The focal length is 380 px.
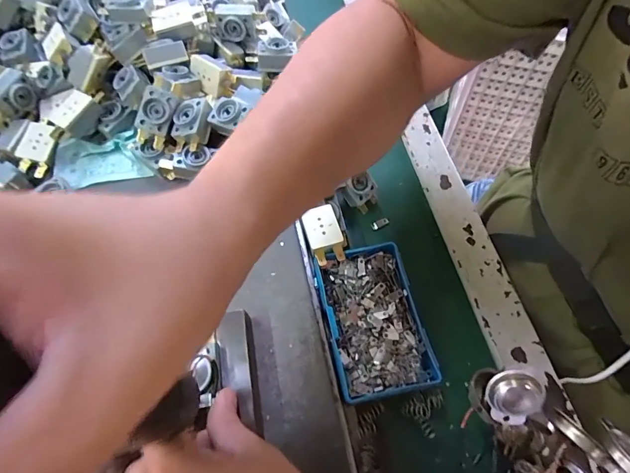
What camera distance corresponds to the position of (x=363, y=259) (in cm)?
32.1

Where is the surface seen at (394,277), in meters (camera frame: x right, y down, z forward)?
(0.065, 0.034, 0.313)

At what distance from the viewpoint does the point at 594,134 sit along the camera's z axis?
239mm

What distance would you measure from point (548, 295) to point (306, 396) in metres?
0.212

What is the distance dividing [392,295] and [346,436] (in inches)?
4.39

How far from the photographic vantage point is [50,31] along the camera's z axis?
0.359 metres

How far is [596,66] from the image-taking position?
0.224 metres

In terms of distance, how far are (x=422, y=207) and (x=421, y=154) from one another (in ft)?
0.195

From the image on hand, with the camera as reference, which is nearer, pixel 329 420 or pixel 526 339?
pixel 329 420

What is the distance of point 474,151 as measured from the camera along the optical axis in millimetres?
1090

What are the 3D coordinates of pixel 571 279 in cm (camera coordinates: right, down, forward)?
(20.7, 3.4, 30.9)

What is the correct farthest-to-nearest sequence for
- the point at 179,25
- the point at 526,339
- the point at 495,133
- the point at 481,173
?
1. the point at 481,173
2. the point at 495,133
3. the point at 179,25
4. the point at 526,339

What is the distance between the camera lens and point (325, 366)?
277 mm

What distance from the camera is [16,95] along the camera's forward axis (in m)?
0.349

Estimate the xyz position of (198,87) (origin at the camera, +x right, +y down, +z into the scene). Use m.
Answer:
(-0.108, -0.138, 0.357)

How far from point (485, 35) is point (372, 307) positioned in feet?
0.668

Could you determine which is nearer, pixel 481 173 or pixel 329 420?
pixel 329 420

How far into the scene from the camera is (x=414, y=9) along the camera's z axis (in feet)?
0.737

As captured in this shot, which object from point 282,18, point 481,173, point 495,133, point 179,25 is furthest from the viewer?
point 481,173

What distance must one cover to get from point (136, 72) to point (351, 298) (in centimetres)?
28.9

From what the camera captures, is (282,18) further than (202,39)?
Yes

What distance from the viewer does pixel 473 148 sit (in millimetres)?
1082

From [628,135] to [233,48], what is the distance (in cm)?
34.6
